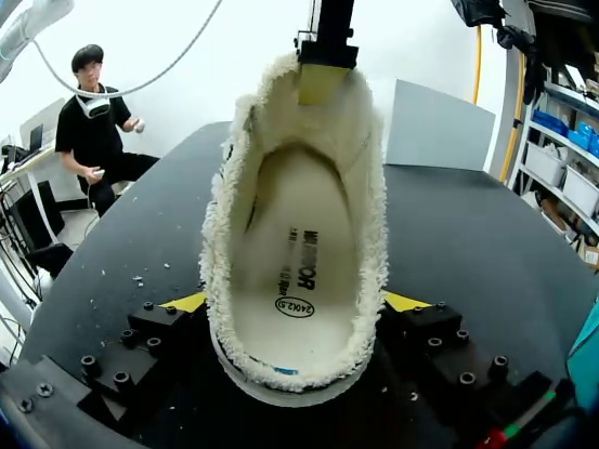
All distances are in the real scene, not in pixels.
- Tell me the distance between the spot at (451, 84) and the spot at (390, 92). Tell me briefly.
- Estimated: 45.4 inches.
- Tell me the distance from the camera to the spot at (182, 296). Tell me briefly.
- It's about 4.8 inches away.
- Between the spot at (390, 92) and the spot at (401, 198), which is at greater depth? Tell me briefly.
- The spot at (390, 92) is the more distant one.
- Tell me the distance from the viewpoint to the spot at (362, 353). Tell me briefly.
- 2.7 inches or so.
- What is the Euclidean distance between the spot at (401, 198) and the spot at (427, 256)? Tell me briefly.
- About 3.9 inches apart.
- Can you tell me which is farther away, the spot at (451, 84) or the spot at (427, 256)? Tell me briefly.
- The spot at (451, 84) is further away.
